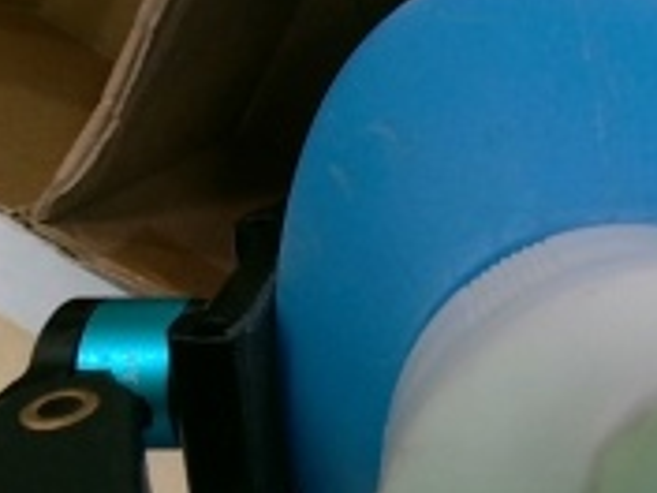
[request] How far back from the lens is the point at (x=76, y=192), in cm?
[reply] 17.5 cm
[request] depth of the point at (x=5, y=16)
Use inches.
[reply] 11.8 in
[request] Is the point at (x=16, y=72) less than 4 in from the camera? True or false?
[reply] false
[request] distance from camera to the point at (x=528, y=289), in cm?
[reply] 6.1 cm
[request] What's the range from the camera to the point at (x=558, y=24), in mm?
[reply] 81 mm
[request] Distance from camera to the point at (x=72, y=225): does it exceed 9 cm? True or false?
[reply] true
